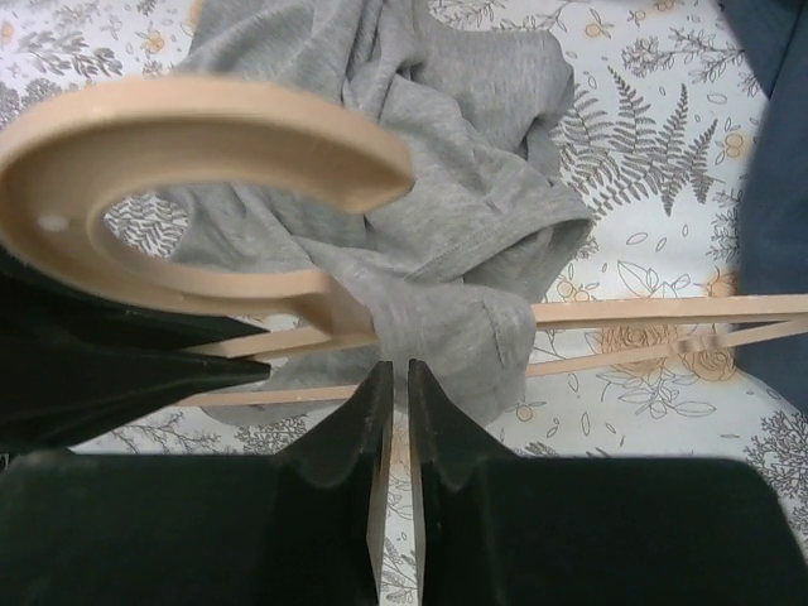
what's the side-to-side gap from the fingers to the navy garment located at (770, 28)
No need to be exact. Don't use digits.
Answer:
Twenty centimetres to the right
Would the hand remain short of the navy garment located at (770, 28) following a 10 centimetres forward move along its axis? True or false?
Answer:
True
